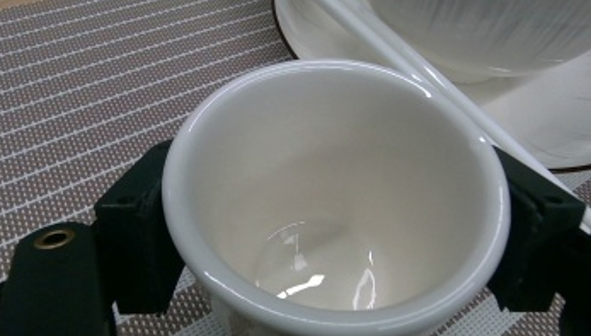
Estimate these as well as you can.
| sensor-to-surface at [353, 215] distance | 12.2 centimeters |
| the surface at [4, 195] z-depth | 13.8 centimeters |
| saucer visible | Yes |
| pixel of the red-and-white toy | No red-and-white toy visible |
